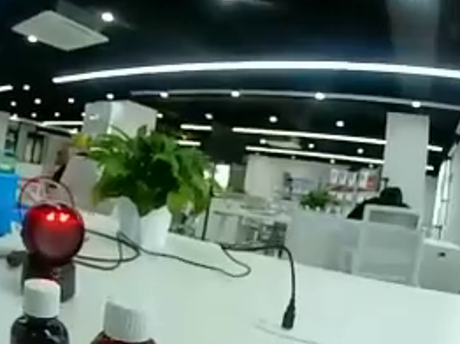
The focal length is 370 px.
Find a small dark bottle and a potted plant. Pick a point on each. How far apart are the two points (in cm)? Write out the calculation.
Small dark bottle: at (41, 339), depth ≈ 23.9 cm
Potted plant: at (153, 176), depth ≈ 92.4 cm
Difference across the image ≈ 13.4 cm
Depth difference = 92.4 − 23.9 = 68.5 cm
Distance = √(difference across the image² + depth difference²) = √(13.4² + 68.5²) = 69.8 cm
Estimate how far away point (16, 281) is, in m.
0.511
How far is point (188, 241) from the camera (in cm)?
119.7
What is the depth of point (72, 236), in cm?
49.1
